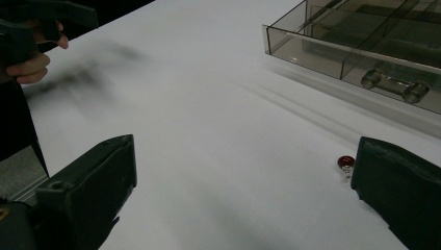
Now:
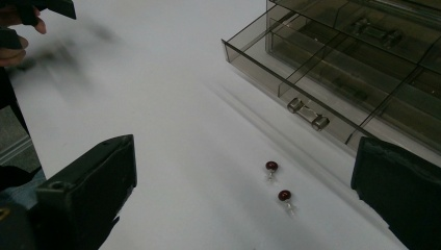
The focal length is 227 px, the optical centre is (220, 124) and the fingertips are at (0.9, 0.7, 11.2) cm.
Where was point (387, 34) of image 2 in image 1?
out of view
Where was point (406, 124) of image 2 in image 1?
out of view
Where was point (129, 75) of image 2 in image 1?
[154, 86]
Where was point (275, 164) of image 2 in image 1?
[351, 158]
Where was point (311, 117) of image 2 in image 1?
[400, 87]
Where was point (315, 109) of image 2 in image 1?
[403, 78]
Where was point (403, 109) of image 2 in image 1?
out of view
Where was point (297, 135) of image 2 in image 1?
[367, 127]
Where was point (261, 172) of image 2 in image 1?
[331, 171]
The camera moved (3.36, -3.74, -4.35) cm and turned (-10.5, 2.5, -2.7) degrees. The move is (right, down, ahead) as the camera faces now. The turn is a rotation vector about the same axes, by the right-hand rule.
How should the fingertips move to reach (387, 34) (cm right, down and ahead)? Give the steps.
In image 1: out of view, so can't triangulate
Estimated depth ≈ 16.3 cm
Right of the camera ≈ 12.2 cm
Down from the camera ≈ -6.5 cm
Offset = (right, down, depth) - fingertips = (12.2, -6.5, 16.3) - (0.9, 0.7, 11.2) = (11.3, -7.2, 5.1) cm
Between the fingers? no
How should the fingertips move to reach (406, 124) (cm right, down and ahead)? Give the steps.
In image 1: out of view, so can't triangulate
Estimated depth ≈ 19.9 cm
Right of the camera ≈ 16.5 cm
Down from the camera ≈ 0.0 cm
Offset = (right, down, depth) - fingertips = (16.5, 0.0, 19.9) - (0.9, 0.7, 11.2) = (15.6, -0.7, 8.7) cm
Between the fingers? no
